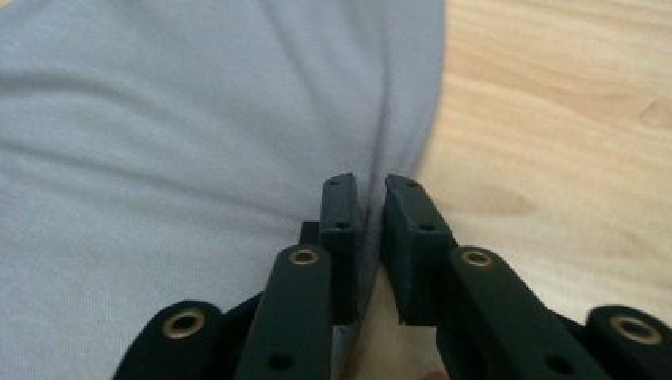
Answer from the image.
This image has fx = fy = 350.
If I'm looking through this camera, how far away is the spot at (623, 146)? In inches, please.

5.0 inches.

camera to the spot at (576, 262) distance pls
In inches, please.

4.2 inches.

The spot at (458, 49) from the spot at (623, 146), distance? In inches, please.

2.9 inches.

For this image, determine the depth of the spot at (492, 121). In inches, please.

5.3 inches.

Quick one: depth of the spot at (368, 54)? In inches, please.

5.5 inches.

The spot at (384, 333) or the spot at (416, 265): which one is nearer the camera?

The spot at (416, 265).

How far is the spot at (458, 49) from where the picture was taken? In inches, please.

6.0 inches.

